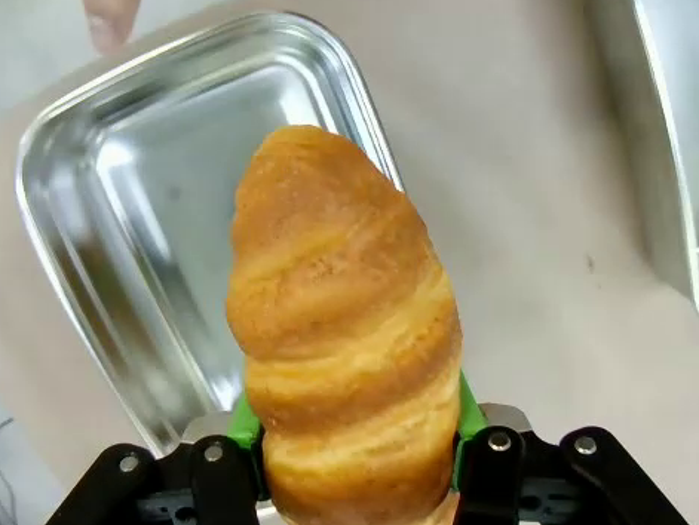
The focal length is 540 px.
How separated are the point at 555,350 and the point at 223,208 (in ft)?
0.60

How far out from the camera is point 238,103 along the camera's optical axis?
214 mm

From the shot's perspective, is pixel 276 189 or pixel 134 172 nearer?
pixel 276 189

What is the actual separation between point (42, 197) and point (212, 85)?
82mm

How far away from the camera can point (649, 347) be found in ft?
0.90

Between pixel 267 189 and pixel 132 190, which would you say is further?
pixel 132 190

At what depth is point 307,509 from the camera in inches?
4.35

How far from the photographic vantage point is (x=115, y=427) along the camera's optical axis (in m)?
0.26

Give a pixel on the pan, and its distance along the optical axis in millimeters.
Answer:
(144, 199), 224 millimeters

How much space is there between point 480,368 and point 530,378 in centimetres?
3.1

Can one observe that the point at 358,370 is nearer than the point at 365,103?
Yes

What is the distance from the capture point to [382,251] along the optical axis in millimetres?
103

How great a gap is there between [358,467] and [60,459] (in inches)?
9.62

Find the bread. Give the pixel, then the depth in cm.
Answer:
[346,331], 10.2 cm

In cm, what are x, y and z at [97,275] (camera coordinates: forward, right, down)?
(20.3, -10.2, 0.6)

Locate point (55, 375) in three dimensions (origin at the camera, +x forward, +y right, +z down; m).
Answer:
(0.250, -0.153, 0.061)

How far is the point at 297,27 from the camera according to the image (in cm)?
16.0

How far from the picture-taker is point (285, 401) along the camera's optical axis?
4.17 inches

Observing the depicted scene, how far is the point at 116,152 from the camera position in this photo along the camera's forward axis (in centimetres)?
21.3
